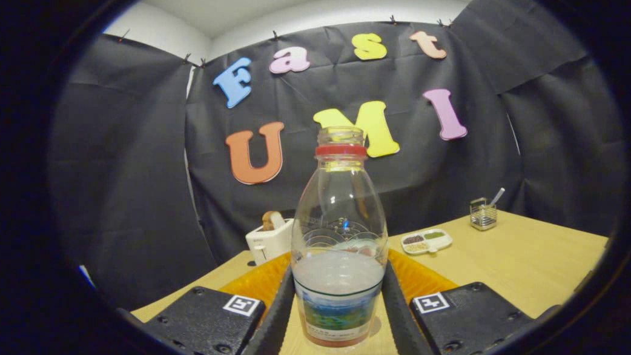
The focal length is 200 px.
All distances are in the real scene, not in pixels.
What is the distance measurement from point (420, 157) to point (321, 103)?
535 mm

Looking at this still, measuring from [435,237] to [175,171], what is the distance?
1185 millimetres

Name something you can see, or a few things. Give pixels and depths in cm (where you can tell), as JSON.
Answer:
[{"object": "table", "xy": [517, 264]}, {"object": "bottle", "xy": [338, 240], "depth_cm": 9.2}]

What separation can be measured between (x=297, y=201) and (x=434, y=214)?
601mm

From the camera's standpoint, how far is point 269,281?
0.096 m

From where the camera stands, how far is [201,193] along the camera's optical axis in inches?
36.63

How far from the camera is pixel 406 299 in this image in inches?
2.61

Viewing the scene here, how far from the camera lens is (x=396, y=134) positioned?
31.51 inches

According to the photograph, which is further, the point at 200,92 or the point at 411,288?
the point at 200,92

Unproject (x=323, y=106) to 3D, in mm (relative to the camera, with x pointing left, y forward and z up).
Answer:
(-29, 873, 381)

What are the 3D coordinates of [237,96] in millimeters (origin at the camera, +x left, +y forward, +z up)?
(444, 962, 503)

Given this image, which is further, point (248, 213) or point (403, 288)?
point (248, 213)

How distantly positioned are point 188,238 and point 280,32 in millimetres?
1527

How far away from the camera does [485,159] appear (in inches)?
27.79

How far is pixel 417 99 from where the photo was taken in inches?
31.17

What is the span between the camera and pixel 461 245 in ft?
1.412

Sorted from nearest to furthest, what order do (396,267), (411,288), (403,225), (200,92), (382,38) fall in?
(411,288)
(396,267)
(403,225)
(382,38)
(200,92)

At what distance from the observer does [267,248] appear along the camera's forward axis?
530mm
